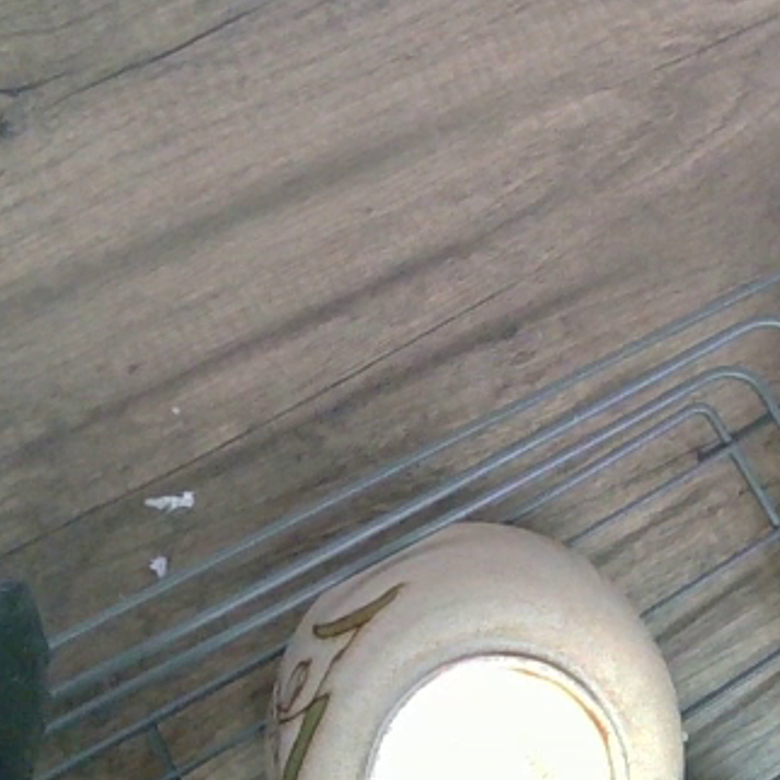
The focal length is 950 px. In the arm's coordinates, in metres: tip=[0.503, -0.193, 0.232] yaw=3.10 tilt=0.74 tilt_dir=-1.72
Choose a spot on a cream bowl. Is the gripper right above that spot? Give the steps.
Cream bowl: pixel (480, 708)
Spot straight below the gripper: (424, 609)
Error right in the picture ~ 0.012 m
Error up in the picture ~ -0.022 m
Picture right, in the arm's axes = (cos(yaw), sin(yaw)) = (cos(3.10), sin(3.10)) = (-0.999, 0.042)
Picture up, in the arm's axes = (-sin(yaw), cos(yaw)) = (-0.042, -0.999)
Move = error right * picture right + error up * picture up = 0.012 * (-0.999, 0.042) + (-0.022) * (-0.042, -0.999) = (-0.011, 0.022) m
Target = tip + move = (0.503, -0.193) + (-0.011, 0.022) = (0.492, -0.171) m
Length of the move = sqrt((-0.011)**2 + 0.022**2) = 0.025 m
Lined up (within 0.02 m)? 0.025 >= 0.02, so no
